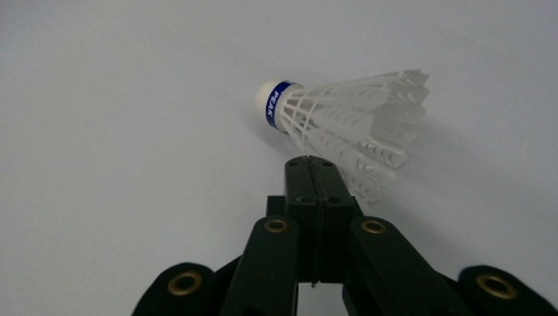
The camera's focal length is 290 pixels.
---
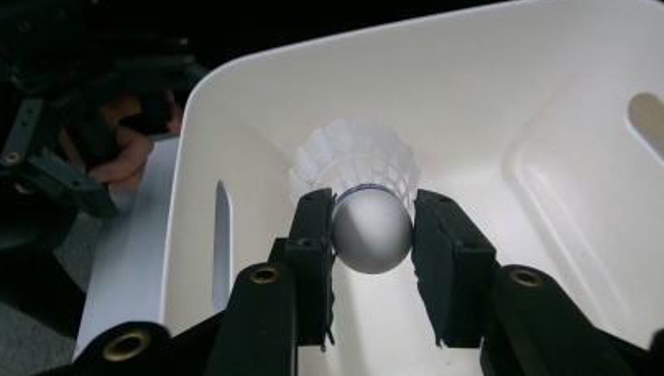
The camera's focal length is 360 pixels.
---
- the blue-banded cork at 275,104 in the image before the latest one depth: 14.1 cm.
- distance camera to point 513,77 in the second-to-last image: 16.8 cm.
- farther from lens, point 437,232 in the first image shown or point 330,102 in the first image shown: Point 437,232 in the first image shown.
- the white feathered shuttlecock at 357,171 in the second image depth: 12.8 cm.
